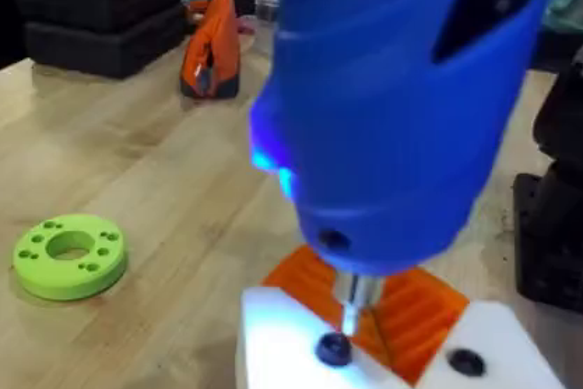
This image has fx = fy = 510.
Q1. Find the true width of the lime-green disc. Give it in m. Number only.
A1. 0.087

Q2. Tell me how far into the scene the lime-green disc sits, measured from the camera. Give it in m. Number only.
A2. 0.425

